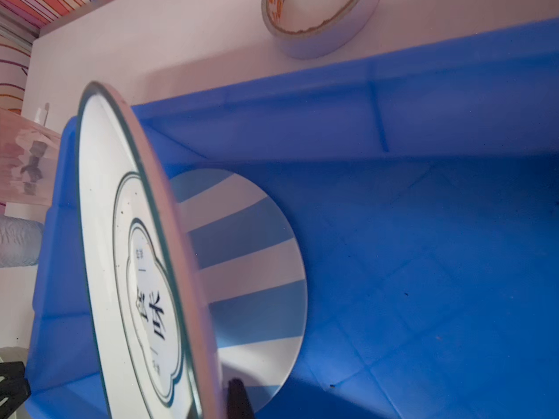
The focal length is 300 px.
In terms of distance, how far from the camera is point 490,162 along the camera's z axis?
203mm

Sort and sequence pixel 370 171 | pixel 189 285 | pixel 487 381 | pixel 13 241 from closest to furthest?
pixel 189 285 → pixel 487 381 → pixel 370 171 → pixel 13 241

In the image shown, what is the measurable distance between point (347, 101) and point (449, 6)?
12.7cm

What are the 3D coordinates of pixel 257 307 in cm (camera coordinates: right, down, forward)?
(-1.9, 7.2, 22.7)

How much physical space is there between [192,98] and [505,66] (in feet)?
0.481

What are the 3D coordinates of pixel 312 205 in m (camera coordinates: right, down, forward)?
(0.022, -0.002, 0.236)

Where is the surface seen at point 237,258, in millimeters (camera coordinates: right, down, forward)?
(-37, 38, 241)

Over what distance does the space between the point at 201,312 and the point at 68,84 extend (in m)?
0.527

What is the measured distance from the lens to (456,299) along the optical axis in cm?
19.7

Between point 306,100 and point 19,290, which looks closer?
point 306,100

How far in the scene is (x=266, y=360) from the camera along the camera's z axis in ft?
0.713

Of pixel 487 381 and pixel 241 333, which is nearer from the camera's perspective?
pixel 487 381

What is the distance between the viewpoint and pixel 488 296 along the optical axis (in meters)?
0.192

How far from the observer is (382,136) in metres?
0.196

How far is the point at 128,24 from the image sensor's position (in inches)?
15.01

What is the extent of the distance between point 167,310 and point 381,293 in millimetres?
144

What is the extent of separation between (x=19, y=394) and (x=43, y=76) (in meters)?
0.502

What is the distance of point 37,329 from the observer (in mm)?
215

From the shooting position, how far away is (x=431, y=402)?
0.192 meters

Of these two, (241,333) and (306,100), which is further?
(241,333)

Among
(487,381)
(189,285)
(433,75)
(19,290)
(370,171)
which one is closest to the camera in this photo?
(189,285)

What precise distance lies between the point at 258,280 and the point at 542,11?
0.229 meters

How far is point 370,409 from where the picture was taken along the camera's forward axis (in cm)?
20.2
